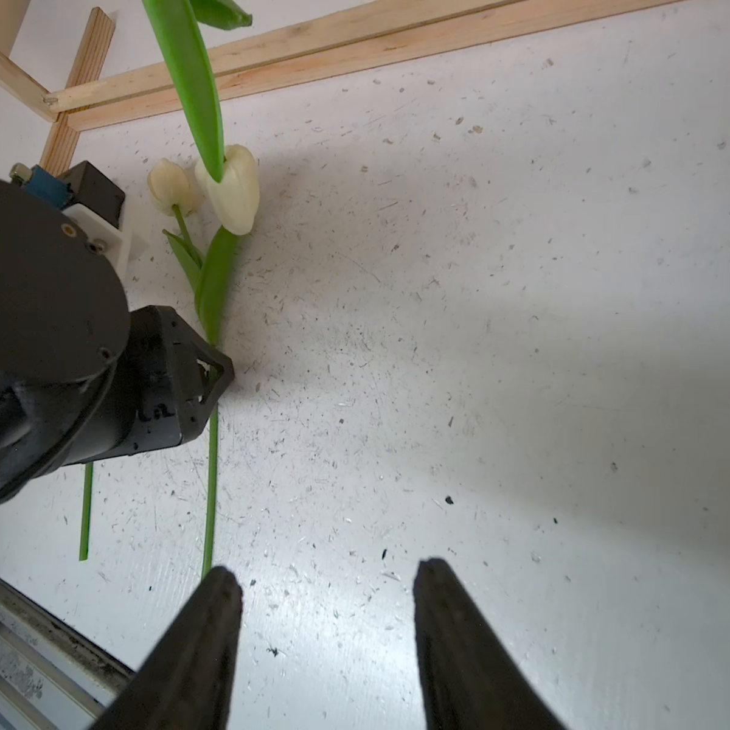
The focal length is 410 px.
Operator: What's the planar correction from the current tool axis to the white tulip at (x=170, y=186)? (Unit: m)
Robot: It's 0.129 metres to the left and 0.054 metres up in the gripper's frame.
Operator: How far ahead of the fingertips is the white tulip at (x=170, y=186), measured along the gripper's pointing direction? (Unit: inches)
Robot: About 12.0 inches, forward only.
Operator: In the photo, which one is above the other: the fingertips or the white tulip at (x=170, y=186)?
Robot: The white tulip at (x=170, y=186) appears above the fingertips in the photo.
